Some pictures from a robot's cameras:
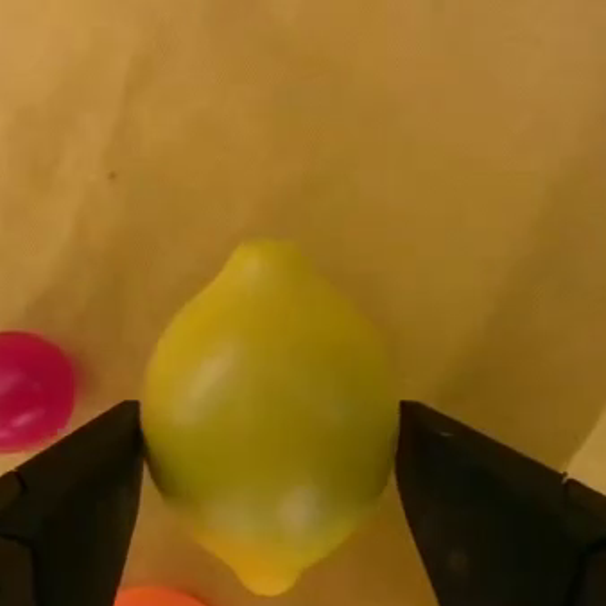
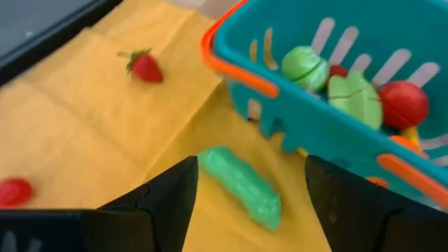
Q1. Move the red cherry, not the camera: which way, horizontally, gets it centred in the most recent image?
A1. Right.

